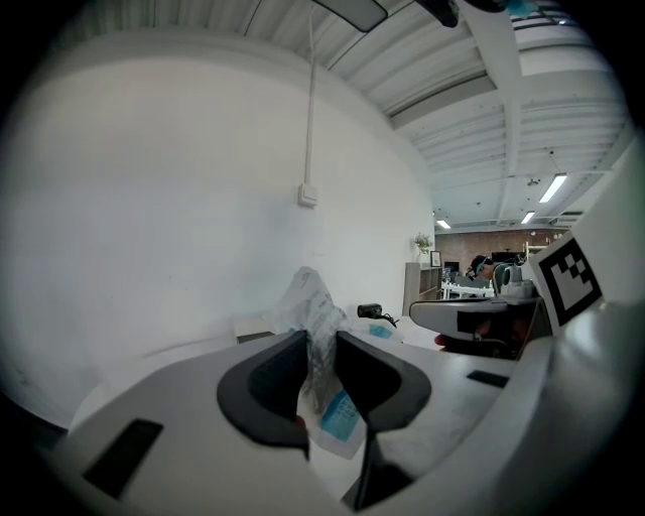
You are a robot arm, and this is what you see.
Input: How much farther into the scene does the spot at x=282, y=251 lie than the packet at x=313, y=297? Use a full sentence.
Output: The additional distance from the camera to the spot at x=282, y=251, beyond the packet at x=313, y=297, is 49.4 cm.
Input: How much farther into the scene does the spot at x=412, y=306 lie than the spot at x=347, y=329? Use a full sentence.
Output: The additional distance from the camera to the spot at x=412, y=306, beyond the spot at x=347, y=329, is 4.3 cm.
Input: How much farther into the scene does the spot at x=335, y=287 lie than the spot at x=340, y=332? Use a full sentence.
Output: The additional distance from the camera to the spot at x=335, y=287, beyond the spot at x=340, y=332, is 66.6 cm.
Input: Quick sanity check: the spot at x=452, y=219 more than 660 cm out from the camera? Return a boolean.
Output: False
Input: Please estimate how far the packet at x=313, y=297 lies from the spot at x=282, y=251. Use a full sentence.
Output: The direct distance between the packet at x=313, y=297 and the spot at x=282, y=251 works out to 52.1 cm.
